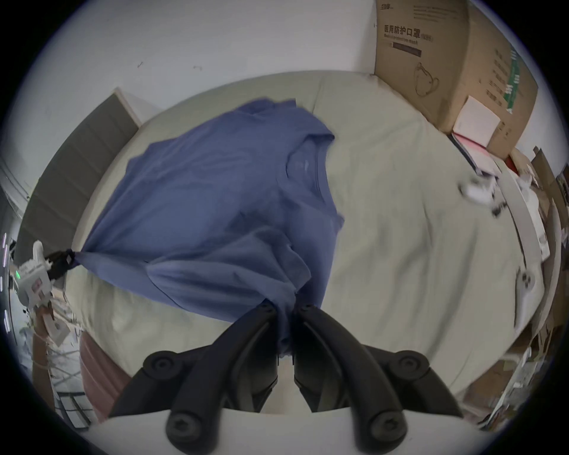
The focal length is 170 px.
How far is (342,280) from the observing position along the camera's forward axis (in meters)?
0.19

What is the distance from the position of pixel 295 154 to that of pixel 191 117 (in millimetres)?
556

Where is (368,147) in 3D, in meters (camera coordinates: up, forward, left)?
(0.156, 0.277, -0.164)

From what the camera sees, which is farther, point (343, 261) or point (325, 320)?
point (343, 261)

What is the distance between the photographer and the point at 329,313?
17.3 centimetres

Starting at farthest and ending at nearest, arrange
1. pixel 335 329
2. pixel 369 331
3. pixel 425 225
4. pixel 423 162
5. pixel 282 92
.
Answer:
pixel 282 92 → pixel 423 162 → pixel 425 225 → pixel 369 331 → pixel 335 329

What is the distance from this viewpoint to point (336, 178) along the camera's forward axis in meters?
0.25

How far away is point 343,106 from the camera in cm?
36.3

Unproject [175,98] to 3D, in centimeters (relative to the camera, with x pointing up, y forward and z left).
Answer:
(78.0, 67.4, 65.8)

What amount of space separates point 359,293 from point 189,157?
0.36 meters

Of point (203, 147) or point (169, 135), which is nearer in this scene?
point (203, 147)

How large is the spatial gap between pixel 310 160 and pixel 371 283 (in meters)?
0.20

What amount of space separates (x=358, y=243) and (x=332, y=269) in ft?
0.16

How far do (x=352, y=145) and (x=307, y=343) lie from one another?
32.9cm

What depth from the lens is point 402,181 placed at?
23.4 centimetres

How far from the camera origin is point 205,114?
482mm

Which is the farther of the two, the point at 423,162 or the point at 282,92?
the point at 282,92

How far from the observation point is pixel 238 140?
10.97 inches

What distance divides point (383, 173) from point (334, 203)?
11.4 centimetres

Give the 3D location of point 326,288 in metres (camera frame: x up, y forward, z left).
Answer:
(-0.071, 0.185, -0.049)

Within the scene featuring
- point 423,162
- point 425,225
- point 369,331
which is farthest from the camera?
point 423,162

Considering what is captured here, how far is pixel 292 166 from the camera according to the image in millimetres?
252

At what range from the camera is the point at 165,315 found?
0.20 metres
